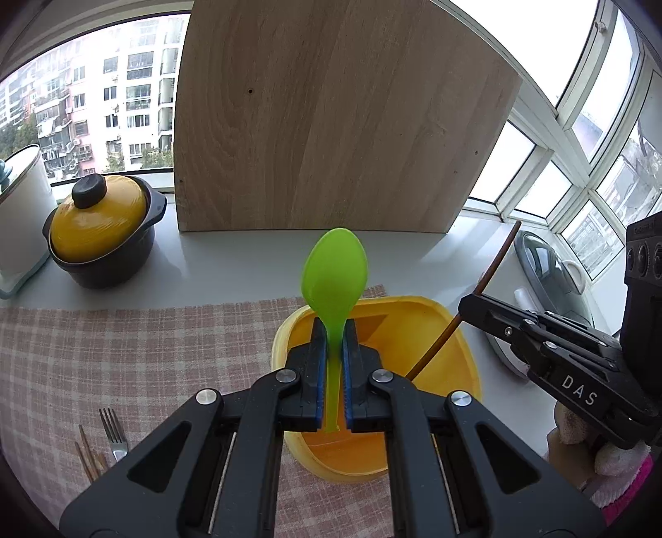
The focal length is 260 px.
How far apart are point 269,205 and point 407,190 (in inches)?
9.52

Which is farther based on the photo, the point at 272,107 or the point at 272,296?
the point at 272,296

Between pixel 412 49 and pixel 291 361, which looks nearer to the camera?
pixel 291 361

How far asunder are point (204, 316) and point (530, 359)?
0.305 metres

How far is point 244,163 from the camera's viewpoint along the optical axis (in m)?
0.302

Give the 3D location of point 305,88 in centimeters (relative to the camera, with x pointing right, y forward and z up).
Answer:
(-3.2, 25.6, 20.9)

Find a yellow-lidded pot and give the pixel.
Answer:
[99, 232]

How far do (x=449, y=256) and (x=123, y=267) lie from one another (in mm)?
576

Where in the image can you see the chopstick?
(495,263)

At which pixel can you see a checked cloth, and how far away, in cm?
[145, 352], 21.4 cm

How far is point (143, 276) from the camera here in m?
0.270

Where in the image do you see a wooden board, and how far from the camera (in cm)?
(331, 116), 29.5 cm

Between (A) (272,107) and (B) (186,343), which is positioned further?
(A) (272,107)

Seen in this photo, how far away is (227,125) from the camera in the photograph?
0.258m

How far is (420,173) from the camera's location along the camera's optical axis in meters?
0.411

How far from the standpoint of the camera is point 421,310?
201 mm

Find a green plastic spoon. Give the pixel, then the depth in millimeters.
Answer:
(334, 273), 112 millimeters

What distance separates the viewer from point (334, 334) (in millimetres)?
110

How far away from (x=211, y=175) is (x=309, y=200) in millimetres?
152

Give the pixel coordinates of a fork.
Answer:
(112, 431)

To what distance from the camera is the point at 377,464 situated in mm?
113

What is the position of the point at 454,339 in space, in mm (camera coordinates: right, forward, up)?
(101, 185, -63)

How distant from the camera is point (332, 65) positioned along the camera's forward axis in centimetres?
24.2
